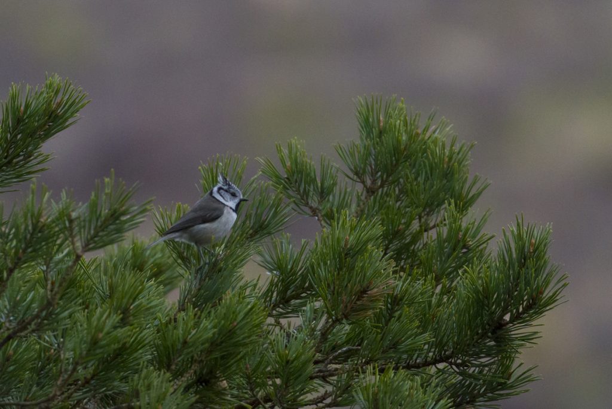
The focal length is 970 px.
> What is the depth value of the small bird in metres? Answer in a sentence.
The small bird sits about 1.063 meters away.
> What's the range from the camera to pixel (394, 331) in metres? Tell me briefly.
Close to 0.821 meters.
> how far away is pixel (194, 342) from the camera in this shot
Answer in metres. Tell me briefly.
About 0.723 meters from the camera.
> How far does pixel (33, 121) lie from the point of view of this shot in metres? Answer in a sentence.
It's roughly 0.833 meters from the lens.
> Where along the depth axis is pixel (448, 345), counting from the camera in metres? Tell me briefly.
Around 0.857 meters.
